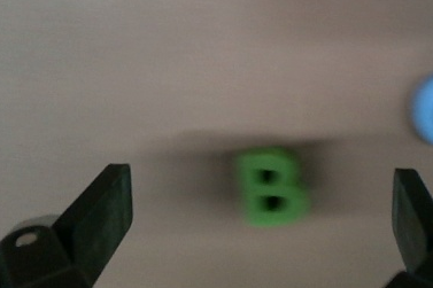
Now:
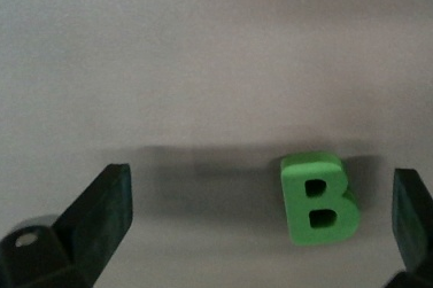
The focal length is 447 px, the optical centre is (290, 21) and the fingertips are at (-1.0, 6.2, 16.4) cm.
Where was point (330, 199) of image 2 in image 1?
[281, 187]
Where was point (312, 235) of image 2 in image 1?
[266, 218]
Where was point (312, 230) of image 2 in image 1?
[265, 213]
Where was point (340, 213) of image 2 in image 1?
[290, 200]
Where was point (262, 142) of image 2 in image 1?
[225, 138]
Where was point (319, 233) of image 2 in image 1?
[272, 217]
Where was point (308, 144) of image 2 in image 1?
[264, 140]
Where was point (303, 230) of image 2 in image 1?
[258, 213]
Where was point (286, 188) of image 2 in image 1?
[243, 177]
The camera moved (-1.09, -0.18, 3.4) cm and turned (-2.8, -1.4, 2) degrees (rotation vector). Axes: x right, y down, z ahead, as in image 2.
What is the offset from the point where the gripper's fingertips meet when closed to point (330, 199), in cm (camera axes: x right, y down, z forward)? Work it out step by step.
Match in image 1: (281, 187)
Lens distortion: small
Without the rotation = (281, 187) rotated by (2.8, 1.4, -2) degrees = (297, 163)
Shift in y = 163 - 199 = -36 px
Pixels from centre = 163 - 21 = 142 px
Depth = (focal length × move down - pixels from centre × move ahead) / shift = (447 × (-0.18) - 142 × 3.4) / (-36) = (-80.46 - 482.8) / (-36) = -563.26 / (-36) = 15.6 cm
Right of the camera = (x - centre x) × depth / focal length = (330 - 290) × 15.6 / 447 = 1.4 cm
Down from the camera = (y - centre y) × depth / focal length = (199 - 21) × 15.6 / 447 = 6.2 cm
Offset = (right, down, depth) - fingertips = (1.4, 6.2, 15.6) - (-1.0, 6.2, 16.4) = (2.4, 0.0, -0.8) cm
Between the fingers? maybe
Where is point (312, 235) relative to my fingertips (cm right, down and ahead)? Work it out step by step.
Match in image 1: (266, 218)
Lens distortion: small
Without the rotation = (266, 218) rotated by (2.8, 1.4, -2) degrees = (284, 193)
Shift in y = 193 - 235 = -42 px
Pixels from centre = 193 - 21 = 172 px
Depth = (focal length × move down - pixels from centre × move ahead) / shift = (447 × (-0.18) - 172 × 3.4) / (-42) = (-80.46 - 584.8) / (-42) = -665.26 / (-42) = 15.8 cm
Right of the camera = (x - centre x) × depth / focal length = (312 - 290) × 15.8 / 447 = 0.8 cm
Down from the camera = (y - centre y) × depth / focal length = (235 - 21) × 15.8 / 447 = 7.6 cm
Offset = (right, down, depth) - fingertips = (0.8, 7.6, 15.8) - (-1.0, 6.2, 16.4) = (1.8, 1.4, -0.6) cm
Between the fingers? maybe
